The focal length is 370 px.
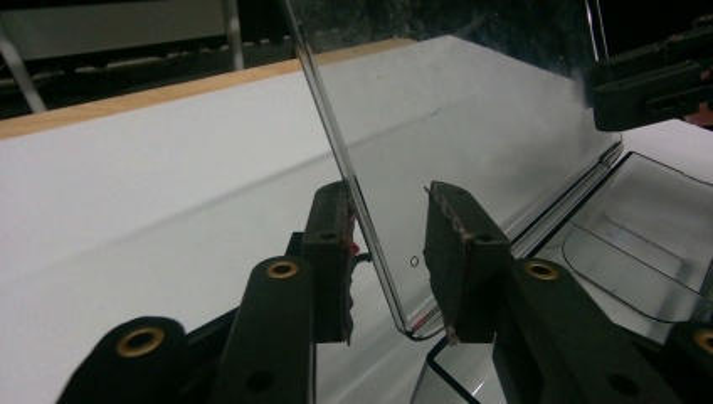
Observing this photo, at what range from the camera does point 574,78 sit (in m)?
0.192

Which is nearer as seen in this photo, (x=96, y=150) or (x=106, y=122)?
(x=96, y=150)

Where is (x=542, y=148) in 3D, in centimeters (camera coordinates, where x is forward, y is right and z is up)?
(17.0, 8.7, 2.5)

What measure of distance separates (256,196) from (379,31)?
13.5 cm

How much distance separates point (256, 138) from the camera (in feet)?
0.860

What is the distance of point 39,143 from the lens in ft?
0.776

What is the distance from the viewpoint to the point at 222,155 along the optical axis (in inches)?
9.58

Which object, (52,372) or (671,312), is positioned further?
(671,312)

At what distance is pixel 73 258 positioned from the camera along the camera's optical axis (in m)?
0.170

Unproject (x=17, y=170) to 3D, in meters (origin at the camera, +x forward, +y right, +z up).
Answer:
(0.214, -0.200, 0.019)

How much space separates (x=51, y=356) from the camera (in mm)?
136

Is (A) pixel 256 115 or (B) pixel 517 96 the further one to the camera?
(A) pixel 256 115

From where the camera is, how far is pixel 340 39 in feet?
0.320

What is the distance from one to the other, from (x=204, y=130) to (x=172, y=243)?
112 mm

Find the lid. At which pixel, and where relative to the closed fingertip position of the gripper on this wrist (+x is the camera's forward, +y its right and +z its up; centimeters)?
(470, 108), offset (2.5, 3.4, 4.3)

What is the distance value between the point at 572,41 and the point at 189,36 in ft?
5.162

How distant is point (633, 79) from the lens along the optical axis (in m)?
0.172

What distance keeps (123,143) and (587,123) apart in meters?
0.285
